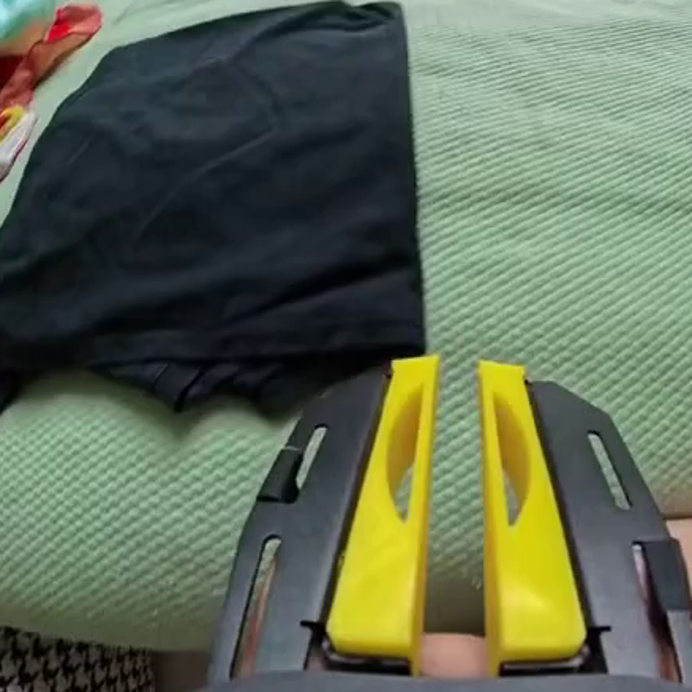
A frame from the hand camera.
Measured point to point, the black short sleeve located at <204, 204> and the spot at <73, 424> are 7.1 inches apart.
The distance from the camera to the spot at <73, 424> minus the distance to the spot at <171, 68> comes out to -4.6 inches.
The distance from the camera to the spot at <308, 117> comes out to 13.6 inches.
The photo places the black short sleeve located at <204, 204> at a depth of 12.6 inches.
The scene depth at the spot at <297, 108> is 13.8 inches.
